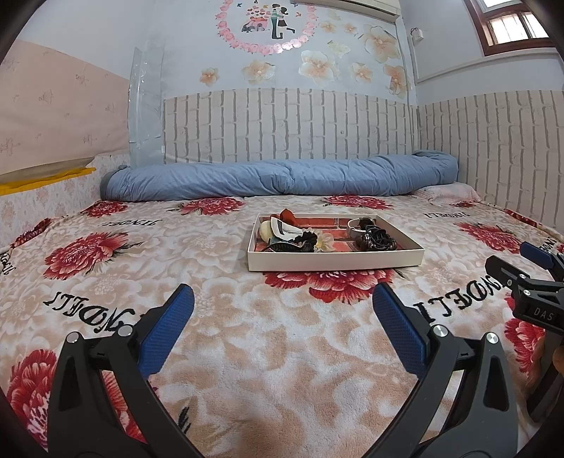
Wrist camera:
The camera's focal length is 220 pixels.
the spot at (462, 165) vs the spot at (217, 249) nearer: the spot at (217, 249)
range the spot at (143, 133) to the spot at (364, 189): 1.42 m
farther target (the spot at (301, 156), the spot at (364, 189)): the spot at (301, 156)
camera-to-spot at (216, 44) distance: 1.05 m
